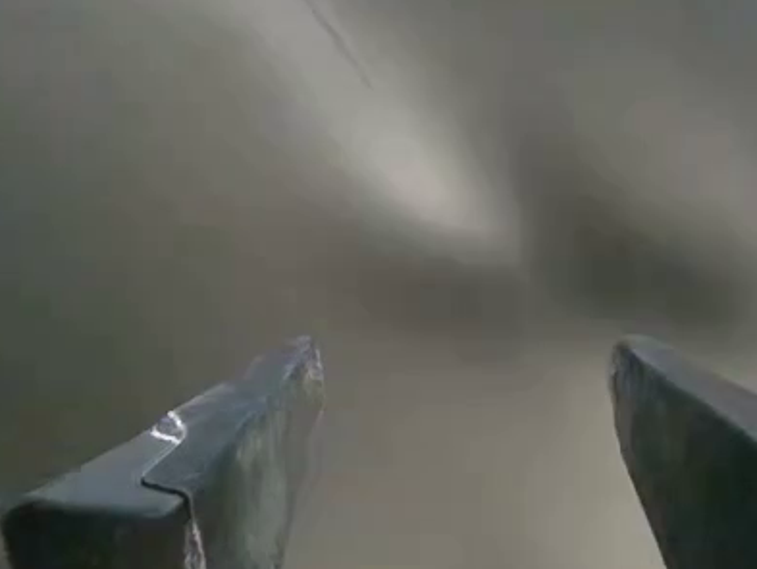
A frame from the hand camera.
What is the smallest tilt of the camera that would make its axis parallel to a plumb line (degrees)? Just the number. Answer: 18
